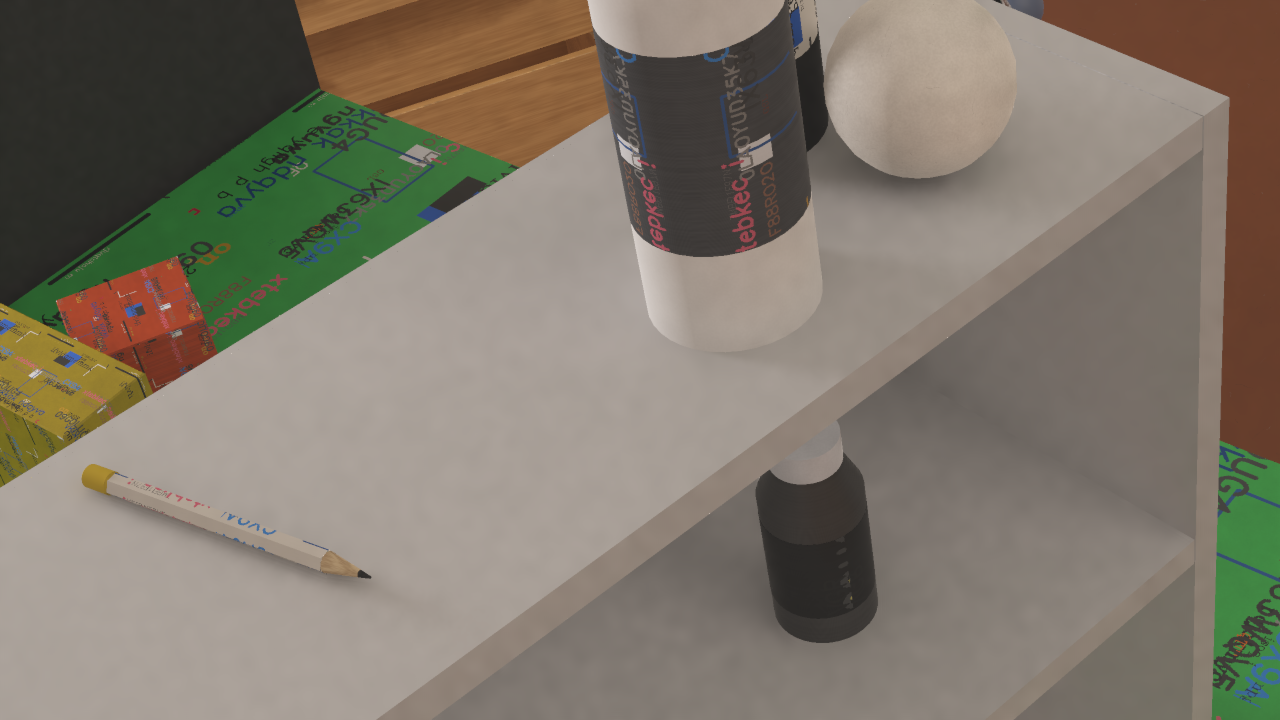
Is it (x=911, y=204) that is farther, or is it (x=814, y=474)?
(x=814, y=474)

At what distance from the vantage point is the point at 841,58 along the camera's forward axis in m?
0.74

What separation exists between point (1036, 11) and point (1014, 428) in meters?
0.59

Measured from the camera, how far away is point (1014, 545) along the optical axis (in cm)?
91.9

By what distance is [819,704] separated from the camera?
2.854 ft

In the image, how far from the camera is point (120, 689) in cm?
63.6

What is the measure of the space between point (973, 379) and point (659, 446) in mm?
325

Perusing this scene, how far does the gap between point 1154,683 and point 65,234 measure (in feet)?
3.04

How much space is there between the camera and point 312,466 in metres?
0.70

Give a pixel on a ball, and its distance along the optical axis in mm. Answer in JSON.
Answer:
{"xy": [920, 85], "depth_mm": 720}

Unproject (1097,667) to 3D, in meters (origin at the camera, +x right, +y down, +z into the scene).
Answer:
(0.216, 0.145, 1.020)

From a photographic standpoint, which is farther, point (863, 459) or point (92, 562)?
point (863, 459)

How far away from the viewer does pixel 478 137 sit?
2682 millimetres

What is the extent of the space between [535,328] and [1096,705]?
0.43 meters

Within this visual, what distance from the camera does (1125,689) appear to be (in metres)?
1.01

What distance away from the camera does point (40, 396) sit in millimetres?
1040

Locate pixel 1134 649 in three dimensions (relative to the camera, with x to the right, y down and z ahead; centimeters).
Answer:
(22.6, 13.2, 98.7)

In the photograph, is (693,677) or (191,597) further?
(693,677)
